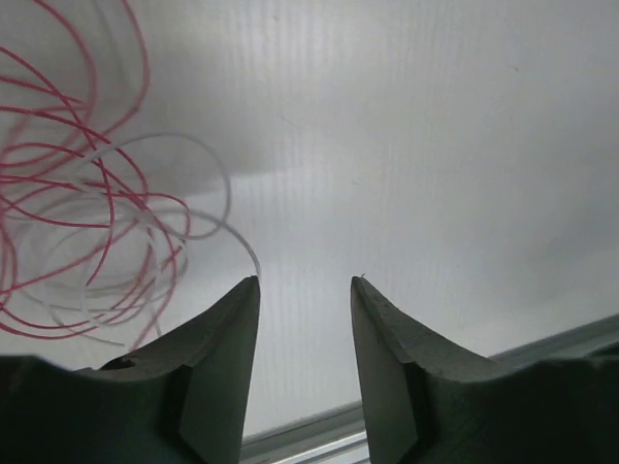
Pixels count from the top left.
the spot at pixel 379,324 depth value:
9.5 centimetres
nearest pick (the spot at pixel 325,265, the spot at pixel 530,222):
the spot at pixel 325,265
depth of the spot at pixel 149,71:
15.3 centimetres
the spot at pixel 8,187 camera range:
15.4 centimetres
the spot at pixel 2,341 observed depth:
18.3 centimetres
